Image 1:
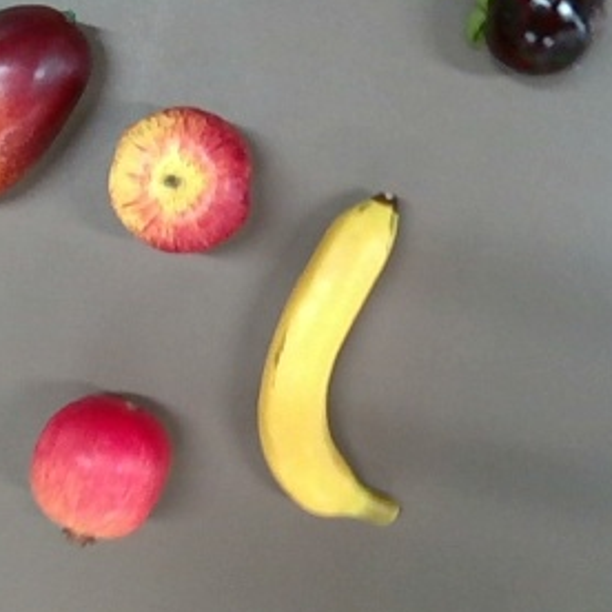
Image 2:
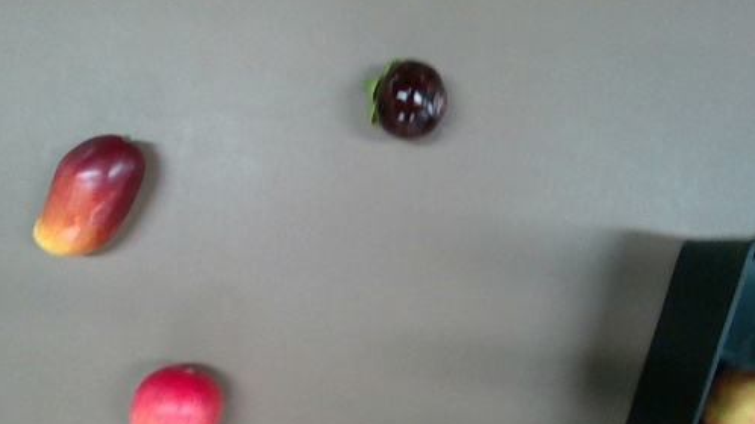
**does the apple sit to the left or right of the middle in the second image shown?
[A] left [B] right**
B

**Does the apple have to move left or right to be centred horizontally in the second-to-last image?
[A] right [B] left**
A

